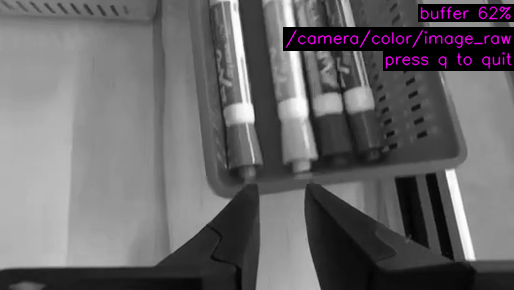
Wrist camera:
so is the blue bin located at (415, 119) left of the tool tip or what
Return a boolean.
False
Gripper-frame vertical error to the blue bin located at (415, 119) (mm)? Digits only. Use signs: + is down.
-12
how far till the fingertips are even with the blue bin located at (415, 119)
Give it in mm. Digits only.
60
